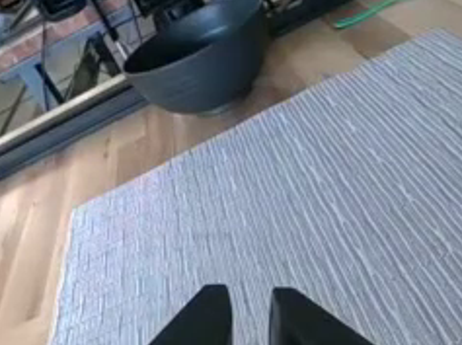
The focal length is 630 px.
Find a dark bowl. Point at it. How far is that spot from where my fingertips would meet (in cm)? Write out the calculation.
Where the fingertips would meet: at (260, 320), depth ~ 11.0 cm
Dark bowl: at (193, 67), depth ~ 56.8 cm
Ahead = object depth - fingertip depth = 56.8 - 11.0 = 45.8 cm
Right of the fingertips ~ -1.7 cm
Down from the fingertips ~ -14.8 cm
Distance = sqrt(ahead**2 + right**2 + down**2) = sqrt(45.8**2 + (-1.7)**2 + (-14.8)**2) = 48.2 cm
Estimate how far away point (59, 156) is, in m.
0.748
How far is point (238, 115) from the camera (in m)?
0.593
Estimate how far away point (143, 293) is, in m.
0.426
